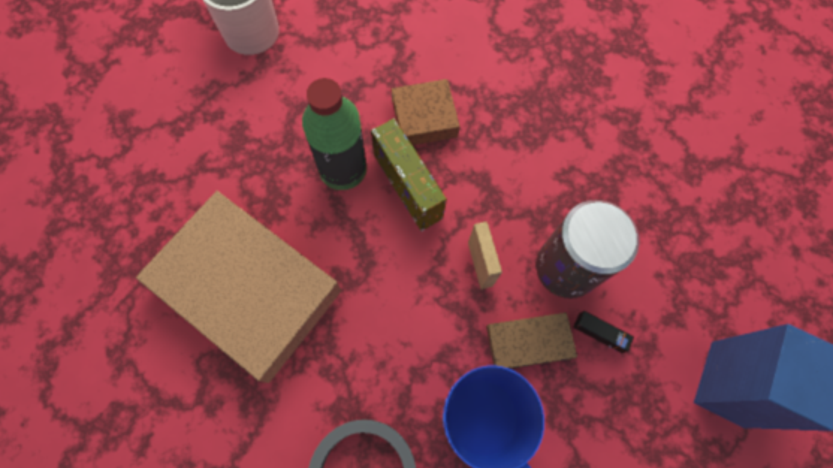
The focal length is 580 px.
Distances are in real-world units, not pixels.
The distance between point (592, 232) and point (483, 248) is 10.3 centimeters.
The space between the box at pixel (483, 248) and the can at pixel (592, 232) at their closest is 4.8 centimeters.
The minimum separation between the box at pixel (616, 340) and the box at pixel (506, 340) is 0.7 centimeters.
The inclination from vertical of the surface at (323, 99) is 88°.
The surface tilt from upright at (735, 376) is 0°.
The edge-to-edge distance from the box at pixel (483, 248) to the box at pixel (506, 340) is 3.8 centimeters.
